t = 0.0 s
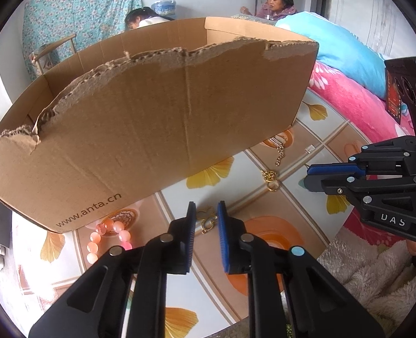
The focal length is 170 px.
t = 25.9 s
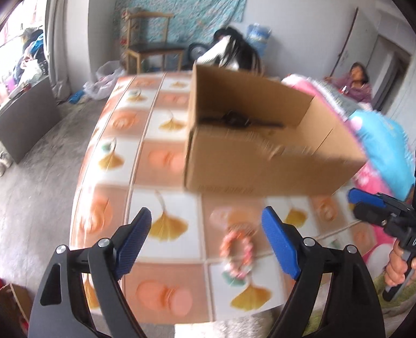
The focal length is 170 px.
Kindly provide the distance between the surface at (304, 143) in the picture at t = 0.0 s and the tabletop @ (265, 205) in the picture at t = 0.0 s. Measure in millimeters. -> 99
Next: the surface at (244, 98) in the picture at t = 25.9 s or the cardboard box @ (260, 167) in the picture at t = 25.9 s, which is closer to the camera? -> cardboard box @ (260, 167) in the picture at t = 25.9 s
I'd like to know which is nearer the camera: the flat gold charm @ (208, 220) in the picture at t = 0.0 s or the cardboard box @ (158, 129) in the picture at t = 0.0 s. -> cardboard box
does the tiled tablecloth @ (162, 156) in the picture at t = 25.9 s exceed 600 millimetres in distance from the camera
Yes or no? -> No
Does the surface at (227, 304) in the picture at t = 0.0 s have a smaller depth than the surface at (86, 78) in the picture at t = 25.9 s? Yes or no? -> Yes
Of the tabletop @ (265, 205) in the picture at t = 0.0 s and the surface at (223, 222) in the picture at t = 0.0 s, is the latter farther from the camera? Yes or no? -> No
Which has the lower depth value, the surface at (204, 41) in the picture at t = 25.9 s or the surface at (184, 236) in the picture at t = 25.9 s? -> surface at (184, 236) in the picture at t = 25.9 s
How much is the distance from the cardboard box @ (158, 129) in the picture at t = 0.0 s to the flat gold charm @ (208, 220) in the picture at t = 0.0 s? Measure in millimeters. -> 79
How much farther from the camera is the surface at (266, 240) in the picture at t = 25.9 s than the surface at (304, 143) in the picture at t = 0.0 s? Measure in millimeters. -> 31
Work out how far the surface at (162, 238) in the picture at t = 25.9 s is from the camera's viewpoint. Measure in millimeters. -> 182
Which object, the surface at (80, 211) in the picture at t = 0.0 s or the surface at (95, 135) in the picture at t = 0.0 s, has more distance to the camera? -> surface at (80, 211) in the picture at t = 0.0 s
